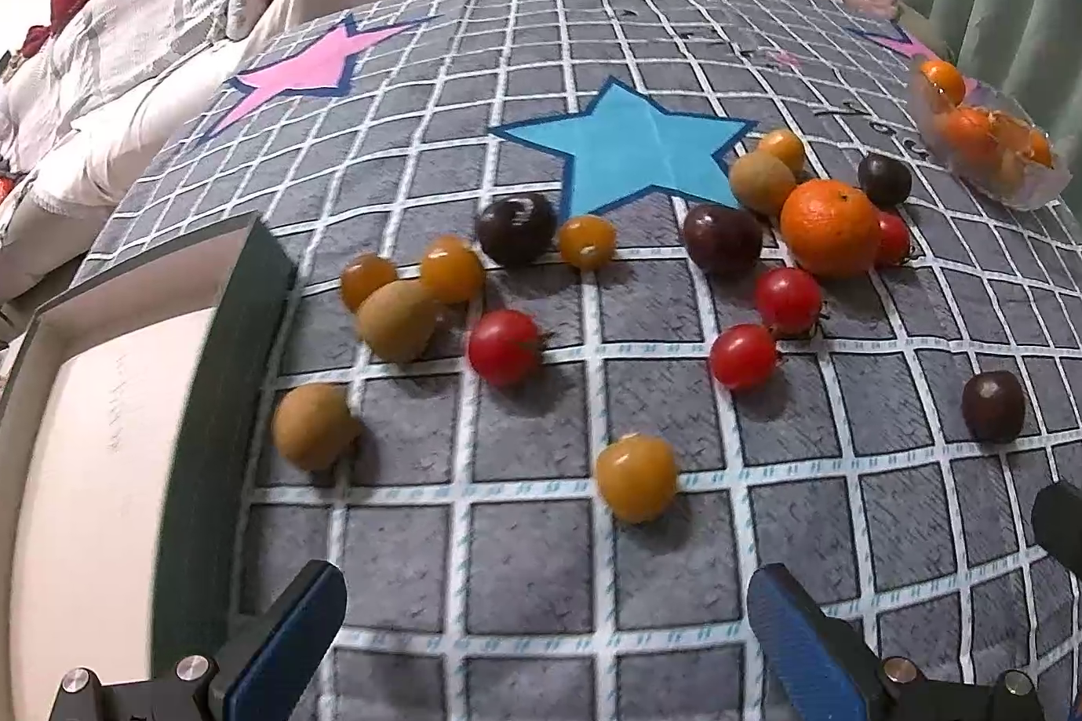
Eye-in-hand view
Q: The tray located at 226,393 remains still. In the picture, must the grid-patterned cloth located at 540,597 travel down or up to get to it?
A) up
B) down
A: A
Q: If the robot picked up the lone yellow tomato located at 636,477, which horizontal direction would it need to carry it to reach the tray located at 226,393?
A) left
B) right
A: A
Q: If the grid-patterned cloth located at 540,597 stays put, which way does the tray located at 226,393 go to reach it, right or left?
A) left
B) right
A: B
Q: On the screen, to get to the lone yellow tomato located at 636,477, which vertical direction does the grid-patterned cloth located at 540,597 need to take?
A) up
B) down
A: A
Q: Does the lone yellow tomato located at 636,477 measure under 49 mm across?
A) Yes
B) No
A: A
